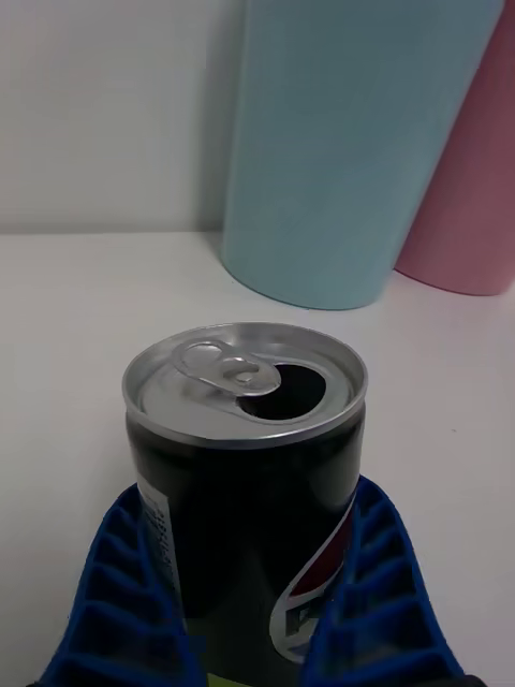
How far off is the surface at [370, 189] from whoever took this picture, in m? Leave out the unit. 0.276
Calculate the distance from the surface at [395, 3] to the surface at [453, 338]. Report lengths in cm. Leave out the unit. 22.3
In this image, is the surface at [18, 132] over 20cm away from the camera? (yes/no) yes
